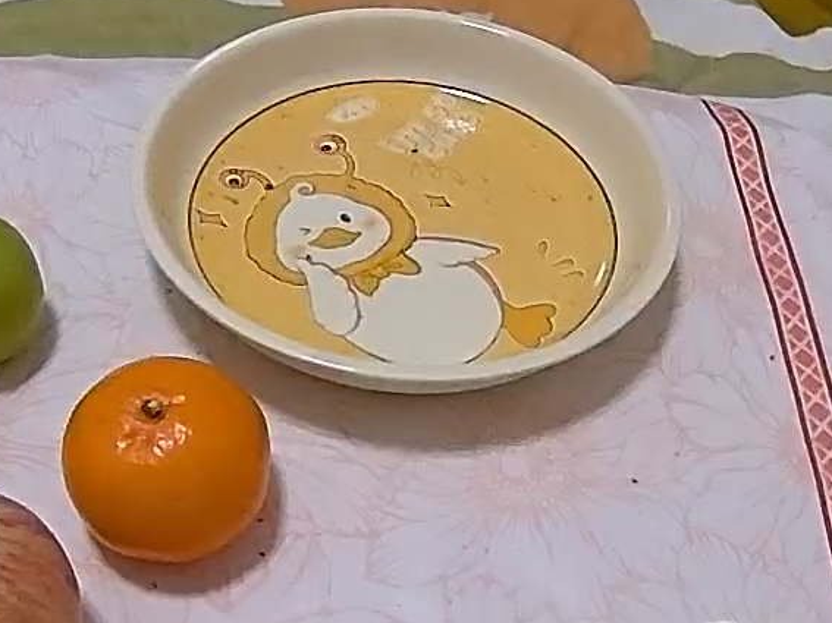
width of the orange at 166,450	0.059m
